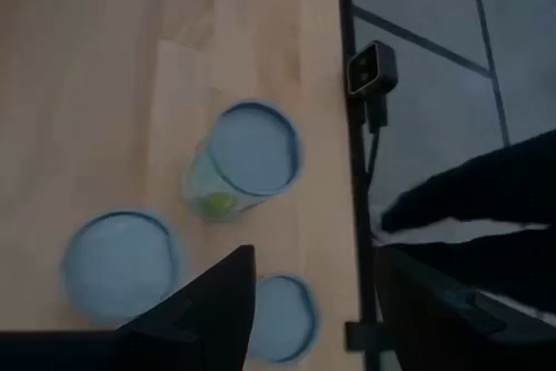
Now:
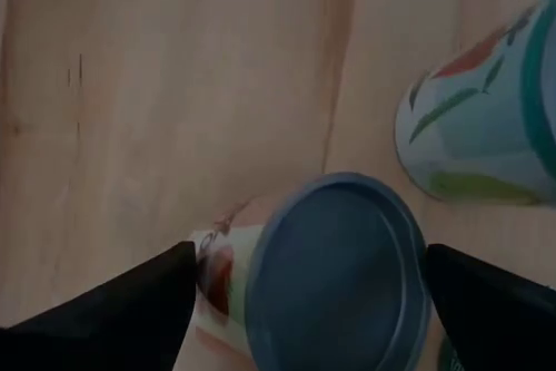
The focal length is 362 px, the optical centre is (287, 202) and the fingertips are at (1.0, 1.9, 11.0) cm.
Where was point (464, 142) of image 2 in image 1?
[203, 179]
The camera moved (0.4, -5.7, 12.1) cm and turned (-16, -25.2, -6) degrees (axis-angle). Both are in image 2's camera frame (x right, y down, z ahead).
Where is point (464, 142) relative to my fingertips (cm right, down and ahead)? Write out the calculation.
Match in image 1: (203, 179)
Lens distortion: small
With the camera's turn undone = (203, 179) rotated by (16, 25.2, 6) degrees = (374, 71)
Disparity in x = 374 - 464 = -90 px
Pixels from centre = 374 - 287 = 87 px
Depth = (focal length * move right - pixels from centre * move ahead) / disparity = (362 * 0.4 - 87 * 12.1) / (-90) = (144.8 - 1052.7) / (-90) = -907.9 / (-90) = 10.1 cm
Right of the camera = (x - centre x) * depth / focal length = (464 - 287) * 10.1 / 362 = 4.9 cm
Down from the camera = (y - centre y) * depth / focal length = (142 - 202) * 10.1 / 362 = -1.7 cm
From the fingertips = (right, down, depth) - fingertips = (4.9, -1.7, 10.1) - (1.0, 1.9, 11.0) = (3.9, -3.6, -0.9) cm
Would closing now pinch that exact spot? no
